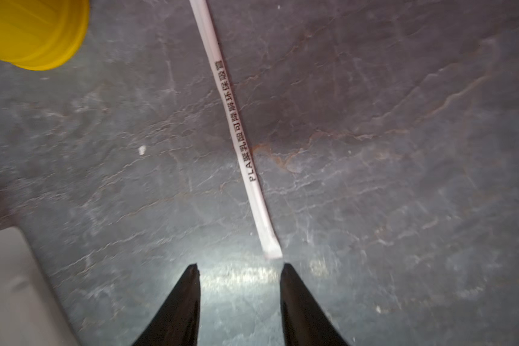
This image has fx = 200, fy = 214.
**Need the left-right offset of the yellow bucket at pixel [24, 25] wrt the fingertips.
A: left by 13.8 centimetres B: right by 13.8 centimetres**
A

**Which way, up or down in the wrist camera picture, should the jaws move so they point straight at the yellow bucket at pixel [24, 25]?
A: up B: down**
A

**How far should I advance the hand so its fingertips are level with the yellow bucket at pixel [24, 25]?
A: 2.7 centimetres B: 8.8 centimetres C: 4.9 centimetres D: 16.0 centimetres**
B

